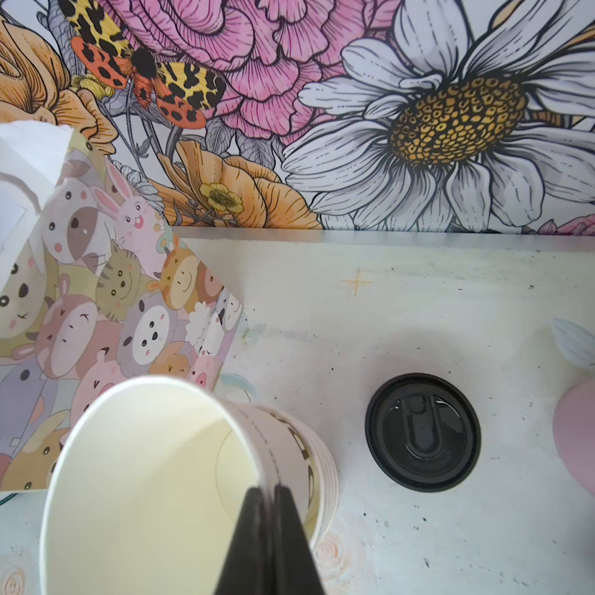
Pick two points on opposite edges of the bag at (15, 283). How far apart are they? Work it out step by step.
Real size ≈ 23.8 cm
Edge pixels: (2, 124), (32, 489)
Size in the image = √((32 - 2)² + (489 - 124)²) = 366 px
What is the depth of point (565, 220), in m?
0.353
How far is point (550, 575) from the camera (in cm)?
26.1
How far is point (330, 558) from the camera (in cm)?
30.7
